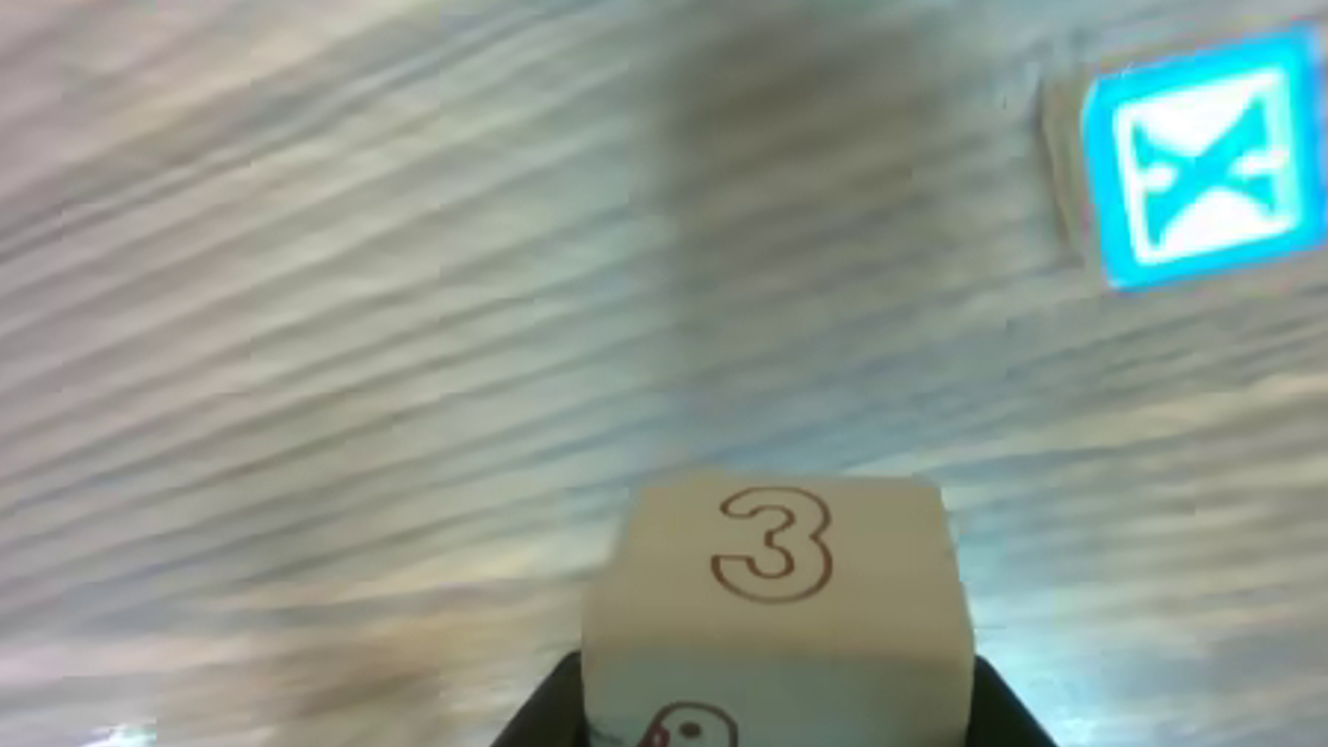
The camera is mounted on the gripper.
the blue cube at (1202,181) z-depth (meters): 0.130
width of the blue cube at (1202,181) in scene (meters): 0.033
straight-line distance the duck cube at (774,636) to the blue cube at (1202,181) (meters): 0.091
